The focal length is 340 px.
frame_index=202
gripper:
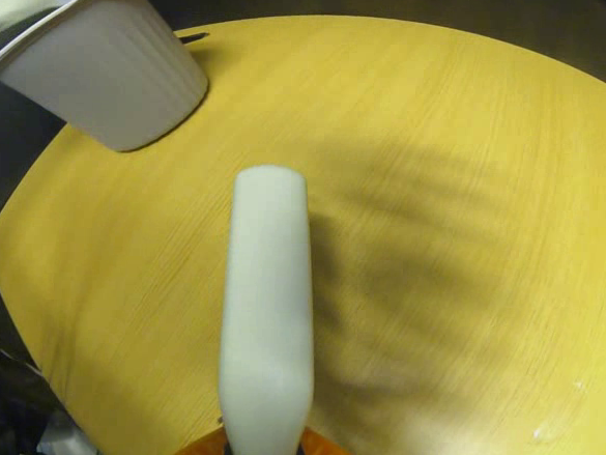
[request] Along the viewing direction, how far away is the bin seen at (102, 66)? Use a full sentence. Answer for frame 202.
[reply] The depth of the bin seen at (102, 66) is 25.6 cm.
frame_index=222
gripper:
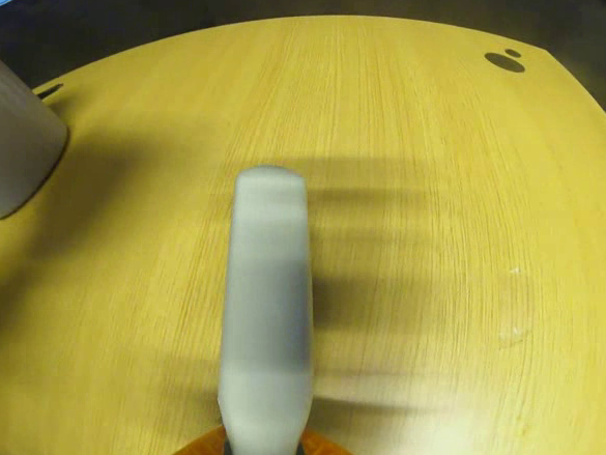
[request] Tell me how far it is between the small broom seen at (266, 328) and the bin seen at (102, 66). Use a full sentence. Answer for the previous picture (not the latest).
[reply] Measured in 3D, the distance from the small broom seen at (266, 328) to the bin seen at (102, 66) is 33.3 cm.
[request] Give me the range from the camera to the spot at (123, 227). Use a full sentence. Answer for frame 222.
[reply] The spot at (123, 227) sits 25.0 cm from the camera.
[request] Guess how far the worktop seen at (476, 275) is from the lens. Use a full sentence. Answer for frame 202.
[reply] The worktop seen at (476, 275) lies at roughly 20.3 cm from the camera.
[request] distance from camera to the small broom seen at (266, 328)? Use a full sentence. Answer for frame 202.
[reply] The depth at the small broom seen at (266, 328) is 10.7 cm.
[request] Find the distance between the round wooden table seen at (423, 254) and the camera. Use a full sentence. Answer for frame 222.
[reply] The depth at the round wooden table seen at (423, 254) is 20.5 cm.
